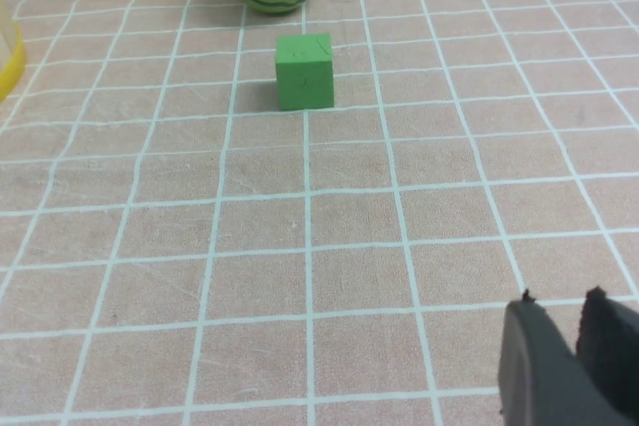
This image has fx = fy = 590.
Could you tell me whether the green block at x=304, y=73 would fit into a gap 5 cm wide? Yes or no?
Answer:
Yes
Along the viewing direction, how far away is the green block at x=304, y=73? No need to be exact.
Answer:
37 cm
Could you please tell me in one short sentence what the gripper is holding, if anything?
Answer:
The gripper does not appear to be holding anything.
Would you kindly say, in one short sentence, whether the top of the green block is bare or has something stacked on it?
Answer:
The top of the green block is bare.
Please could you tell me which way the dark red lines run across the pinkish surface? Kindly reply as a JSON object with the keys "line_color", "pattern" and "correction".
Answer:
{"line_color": "pale blue-green", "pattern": "grid of crossing lines", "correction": "The lines on the surface are pale blue-green, not dark red."}
